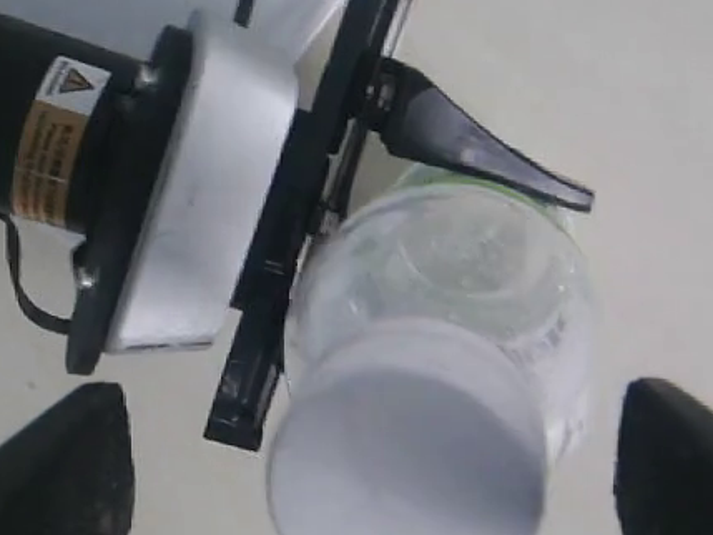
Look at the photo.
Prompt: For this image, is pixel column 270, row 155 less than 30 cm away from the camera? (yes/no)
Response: yes

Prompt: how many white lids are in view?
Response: There is one white lid.

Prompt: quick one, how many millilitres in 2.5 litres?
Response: 2.5 litres is 2500 millilitres.

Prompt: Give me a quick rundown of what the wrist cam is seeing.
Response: A clear rounded container with a white lid sits next to a black mechanical gripper, with one dark pointed finger reaching over it. A silver and black cylindrical actuator with a warning label is at the left. The background is a plain light surface, and dark blurry shapes poke in at the lower left and right edges.

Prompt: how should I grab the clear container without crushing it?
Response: Gently, around its sides

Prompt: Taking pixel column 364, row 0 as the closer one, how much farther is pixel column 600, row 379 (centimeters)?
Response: Approximately 9.9 cm.

